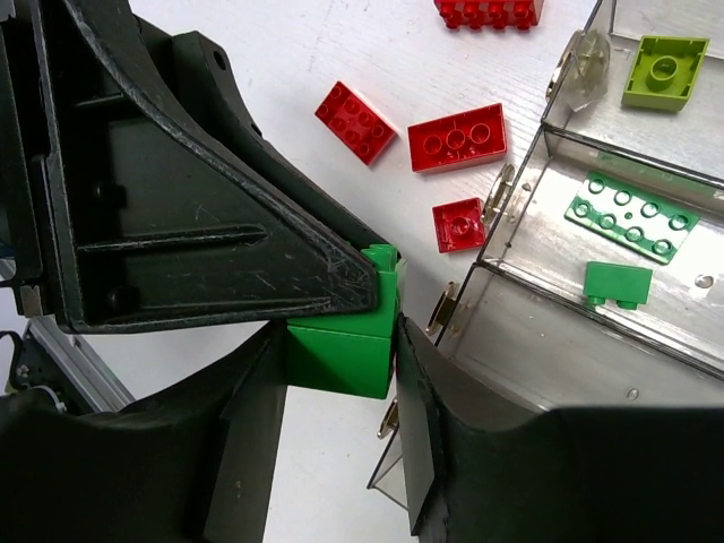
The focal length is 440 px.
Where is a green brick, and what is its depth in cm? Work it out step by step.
Location: (618, 283)
Edges: (615, 301), (619, 265)
Span in pixels = sqrt((619 - 615)^2 + (301 - 265)^2) = 36 px
Actual span ≈ 2.0 cm
Distance = focal length * actual span / span in pixels = 440 * 2.0 / 36 = 24.4 cm
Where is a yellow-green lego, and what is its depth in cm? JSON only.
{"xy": [665, 70], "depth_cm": 24.5}
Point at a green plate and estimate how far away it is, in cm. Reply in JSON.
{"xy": [634, 216], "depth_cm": 25.9}
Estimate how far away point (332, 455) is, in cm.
36.7
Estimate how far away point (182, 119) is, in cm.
11.9
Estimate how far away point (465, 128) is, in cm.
29.4
